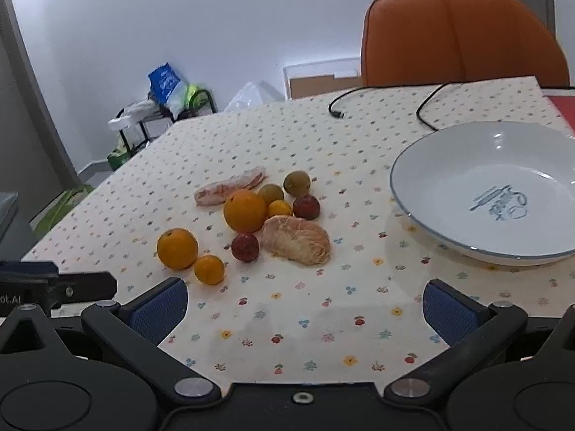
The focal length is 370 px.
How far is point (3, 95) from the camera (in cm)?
196.8
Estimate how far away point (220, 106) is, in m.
2.100
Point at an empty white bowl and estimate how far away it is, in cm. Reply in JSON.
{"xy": [508, 190], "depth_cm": 30.7}
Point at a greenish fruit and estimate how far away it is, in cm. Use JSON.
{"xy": [296, 182], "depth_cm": 37.8}
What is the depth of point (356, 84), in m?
1.745
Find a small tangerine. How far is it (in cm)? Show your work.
Position in the image: (209, 270)
Endpoints: (209, 254), (209, 285)
Span in pixels = 285 - 254 = 31 px
Actual span ≈ 2.6 cm
Depth = focal length × actual span / span in pixels = 370 × 2.6 / 31 = 31.0 cm
